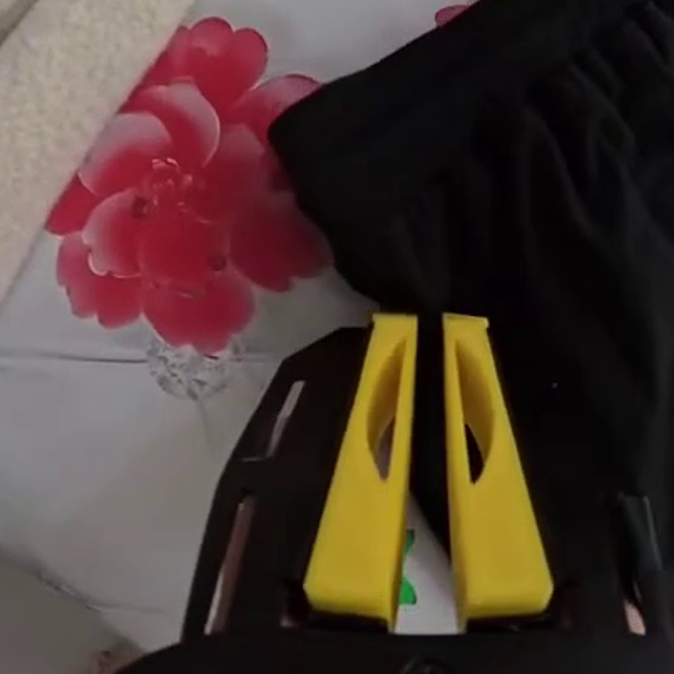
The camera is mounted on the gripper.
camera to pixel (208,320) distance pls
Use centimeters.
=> The z-distance from the camera to pixel (208,320) is 20.5 centimeters.
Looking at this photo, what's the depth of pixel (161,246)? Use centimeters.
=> Pixel (161,246) is at a depth of 20.2 centimeters.
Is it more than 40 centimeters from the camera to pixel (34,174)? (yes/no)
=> no
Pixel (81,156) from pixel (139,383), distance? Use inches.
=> Measured in 3D, the distance from pixel (81,156) to pixel (139,383) is 4.0 inches.
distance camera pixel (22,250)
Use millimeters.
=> Seen from the camera, pixel (22,250) lies at a depth of 180 millimeters.
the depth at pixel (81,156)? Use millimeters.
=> Measured from the camera, pixel (81,156) is 184 millimeters away.
